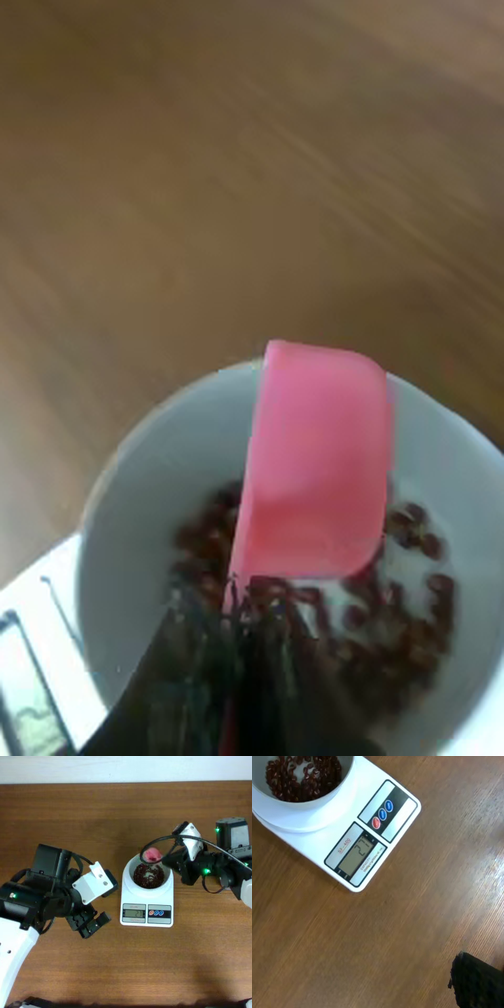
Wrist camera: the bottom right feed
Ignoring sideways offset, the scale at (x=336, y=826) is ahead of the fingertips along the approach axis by 22 cm.
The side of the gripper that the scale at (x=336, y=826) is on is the left.
